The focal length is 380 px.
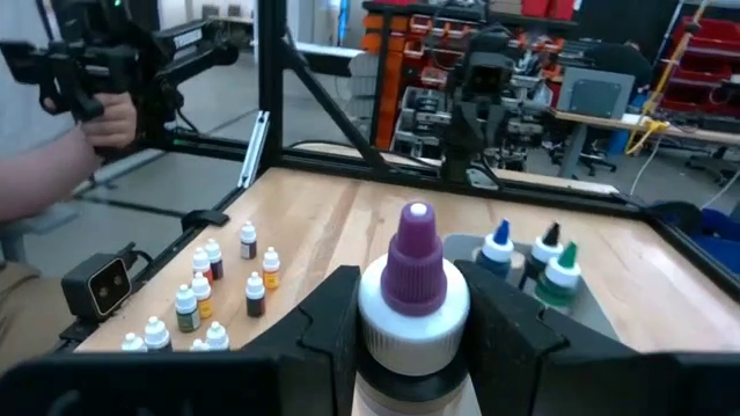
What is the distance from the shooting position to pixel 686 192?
2949 mm

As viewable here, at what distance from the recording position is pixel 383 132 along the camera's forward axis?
256.5cm

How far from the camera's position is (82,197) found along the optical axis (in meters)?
2.157

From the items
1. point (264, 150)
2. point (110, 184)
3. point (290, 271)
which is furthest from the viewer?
point (110, 184)

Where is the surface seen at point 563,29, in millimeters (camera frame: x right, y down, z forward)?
(964, -888, 1864)

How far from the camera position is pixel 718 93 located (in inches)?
127.72

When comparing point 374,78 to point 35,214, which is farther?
point 374,78

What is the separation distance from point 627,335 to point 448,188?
375mm

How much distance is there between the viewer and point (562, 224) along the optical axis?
2.118 ft

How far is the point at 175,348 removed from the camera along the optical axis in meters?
0.337

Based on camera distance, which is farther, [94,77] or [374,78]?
[374,78]

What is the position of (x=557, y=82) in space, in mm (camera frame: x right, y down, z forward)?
(1002, -667, 1999)

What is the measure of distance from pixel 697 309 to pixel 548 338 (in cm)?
56.8

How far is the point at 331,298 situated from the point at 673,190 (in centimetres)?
378.8

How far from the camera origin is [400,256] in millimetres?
79

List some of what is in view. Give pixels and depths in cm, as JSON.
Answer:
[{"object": "purple-tipped bottle", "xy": [412, 278], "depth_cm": 7.8}]

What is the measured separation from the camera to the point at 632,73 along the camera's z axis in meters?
2.020

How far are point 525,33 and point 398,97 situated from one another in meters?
0.814
